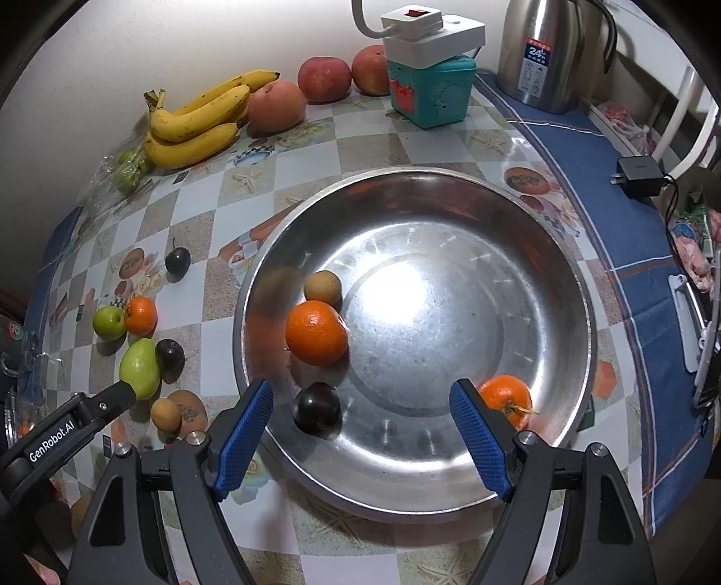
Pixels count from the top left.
Query: Please compute the straight-line distance between the steel bowl at (563, 251) and pixel (355, 297). Answer in centimetres. Digits only.
Result: 15.4
Query: Give a pixel on the teal box, and its distance along the optical axis in centimetres.
Result: (435, 92), 20.6 centimetres
Query: closer one? pixel (277, 430) / pixel (263, 165)
Result: pixel (277, 430)
Query: Give a pixel on a dark plum, and its distance along the optical axis in centimetres.
Result: (316, 408), 15.0 centimetres
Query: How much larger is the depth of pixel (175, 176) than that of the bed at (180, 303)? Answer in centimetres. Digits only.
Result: Bed not found
Query: Can you measure pixel (227, 346) to pixel (491, 415)? Answer in centimetres. Digits only.
Result: 18.5
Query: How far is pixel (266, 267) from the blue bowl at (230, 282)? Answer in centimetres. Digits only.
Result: No blue bowl in this image
